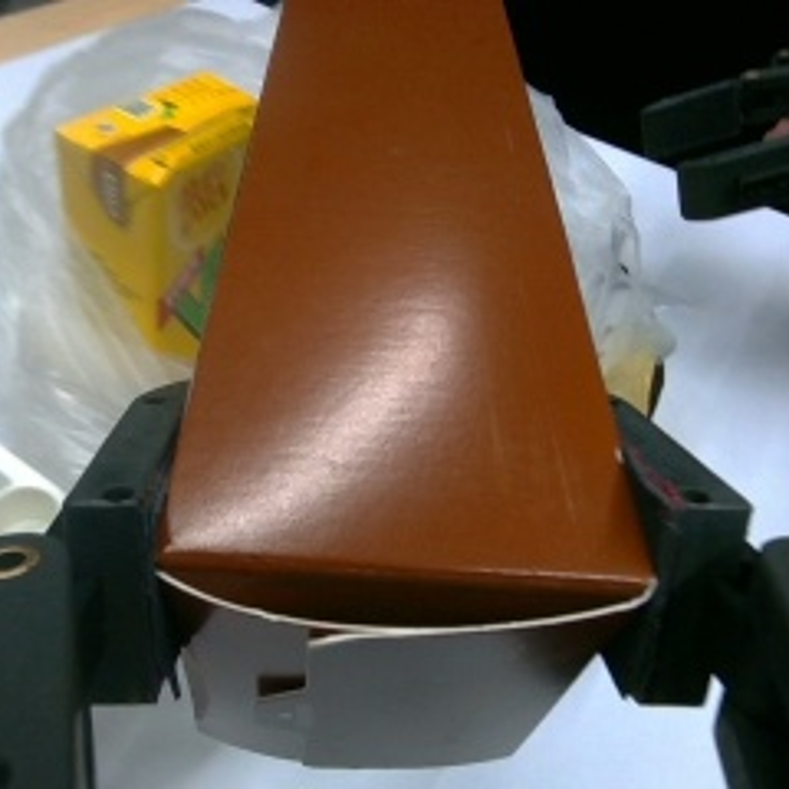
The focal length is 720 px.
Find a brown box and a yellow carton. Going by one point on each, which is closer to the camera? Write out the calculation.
Brown box: pixel (406, 560), depth ≈ 7.5 cm
Yellow carton: pixel (152, 156), depth ≈ 19.7 cm
Compare the depths: 7.5 < 19.7
Closer to the camera: brown box
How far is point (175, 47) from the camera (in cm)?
31.0
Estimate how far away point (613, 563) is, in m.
0.07
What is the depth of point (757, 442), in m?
0.31
